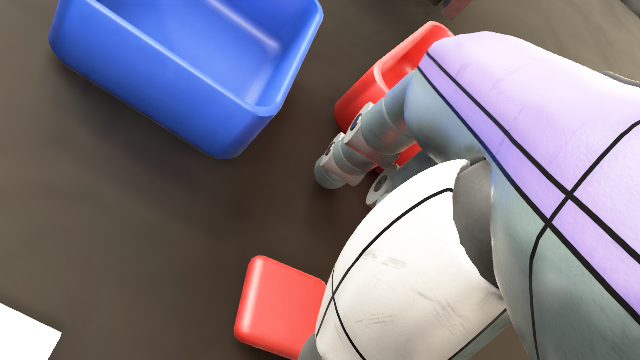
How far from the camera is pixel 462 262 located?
0.284 feet

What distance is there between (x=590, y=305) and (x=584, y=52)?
0.452 metres

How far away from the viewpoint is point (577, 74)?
0.093 m

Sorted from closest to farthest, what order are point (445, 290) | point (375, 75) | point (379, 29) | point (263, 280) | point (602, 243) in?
point (602, 243), point (445, 290), point (263, 280), point (375, 75), point (379, 29)

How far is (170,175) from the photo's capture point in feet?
0.632

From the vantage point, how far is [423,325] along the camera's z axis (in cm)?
9.2

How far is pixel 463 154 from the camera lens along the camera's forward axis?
0.100 meters

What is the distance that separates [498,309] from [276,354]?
10.9 cm

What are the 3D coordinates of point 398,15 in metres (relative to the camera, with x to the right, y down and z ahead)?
(0.045, -0.094, 0.325)

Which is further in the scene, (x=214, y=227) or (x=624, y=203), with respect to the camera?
(x=214, y=227)

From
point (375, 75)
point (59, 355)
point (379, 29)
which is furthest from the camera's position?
point (379, 29)

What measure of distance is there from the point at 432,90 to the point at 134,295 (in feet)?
0.346

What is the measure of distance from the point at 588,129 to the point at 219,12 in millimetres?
193

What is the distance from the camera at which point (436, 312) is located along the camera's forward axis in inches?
3.54

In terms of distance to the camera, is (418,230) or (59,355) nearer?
(418,230)

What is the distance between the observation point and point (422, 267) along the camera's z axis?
89 mm

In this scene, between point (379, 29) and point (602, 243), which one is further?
point (379, 29)

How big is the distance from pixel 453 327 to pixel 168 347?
10.2 centimetres

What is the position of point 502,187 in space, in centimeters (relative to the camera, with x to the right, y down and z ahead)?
(2.6, 0.1, 8.0)

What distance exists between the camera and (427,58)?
0.131m

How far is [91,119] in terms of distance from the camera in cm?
18.6

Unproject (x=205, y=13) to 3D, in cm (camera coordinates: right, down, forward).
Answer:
(-4.7, -6.8, 23.4)

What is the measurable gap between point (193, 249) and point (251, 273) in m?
0.020
